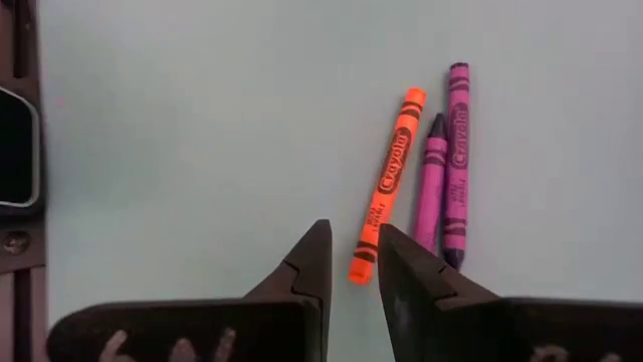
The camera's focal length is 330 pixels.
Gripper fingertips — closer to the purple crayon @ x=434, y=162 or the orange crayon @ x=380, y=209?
the orange crayon
